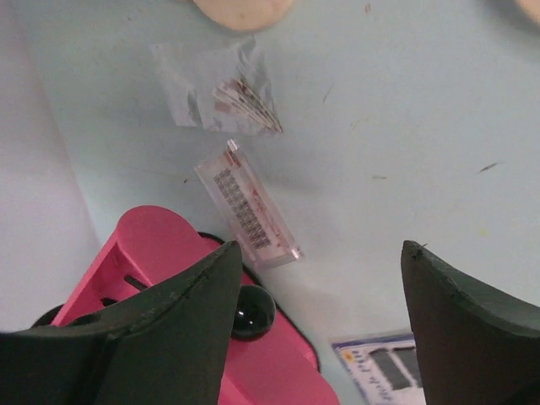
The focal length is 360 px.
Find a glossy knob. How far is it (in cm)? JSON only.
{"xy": [255, 315], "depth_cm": 19.1}
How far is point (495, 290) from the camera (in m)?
0.092
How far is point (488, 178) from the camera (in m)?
0.212
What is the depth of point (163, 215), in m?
0.221
